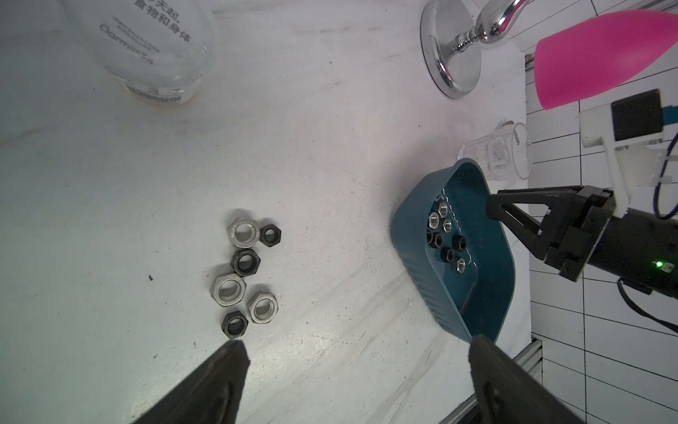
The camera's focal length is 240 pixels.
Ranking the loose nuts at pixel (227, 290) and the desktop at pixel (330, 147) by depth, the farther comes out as the desktop.
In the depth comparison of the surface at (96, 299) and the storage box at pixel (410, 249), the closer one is the surface at (96, 299).
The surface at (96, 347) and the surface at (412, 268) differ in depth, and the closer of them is the surface at (96, 347).
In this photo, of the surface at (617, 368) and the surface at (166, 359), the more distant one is the surface at (617, 368).
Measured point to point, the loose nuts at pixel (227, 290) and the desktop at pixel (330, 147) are 16.7 cm apart.
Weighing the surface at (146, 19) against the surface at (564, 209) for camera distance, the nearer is the surface at (146, 19).
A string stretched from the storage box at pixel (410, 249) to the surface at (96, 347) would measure 27.4 cm.
